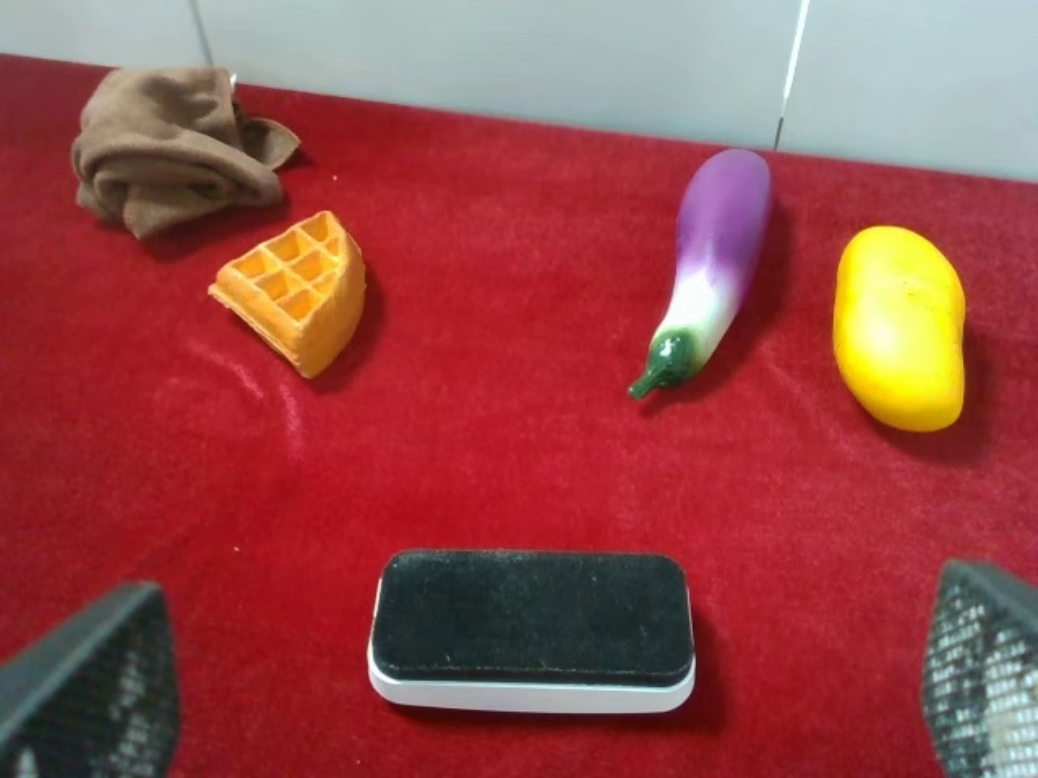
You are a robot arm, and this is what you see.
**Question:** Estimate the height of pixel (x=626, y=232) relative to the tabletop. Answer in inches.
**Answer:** 0.0

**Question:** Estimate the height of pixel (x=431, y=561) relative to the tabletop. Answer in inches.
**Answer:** 1.3

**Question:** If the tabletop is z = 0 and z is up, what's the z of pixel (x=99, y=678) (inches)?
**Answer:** 11.6

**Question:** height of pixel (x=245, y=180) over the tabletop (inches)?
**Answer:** 1.0

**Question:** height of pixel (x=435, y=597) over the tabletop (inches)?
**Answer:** 1.3

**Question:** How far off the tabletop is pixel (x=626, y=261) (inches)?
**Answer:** 0.0

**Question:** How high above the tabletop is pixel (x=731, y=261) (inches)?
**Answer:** 1.5

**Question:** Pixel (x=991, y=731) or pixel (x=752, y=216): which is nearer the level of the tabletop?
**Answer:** pixel (x=752, y=216)

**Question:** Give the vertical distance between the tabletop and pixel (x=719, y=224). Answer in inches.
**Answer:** 1.8

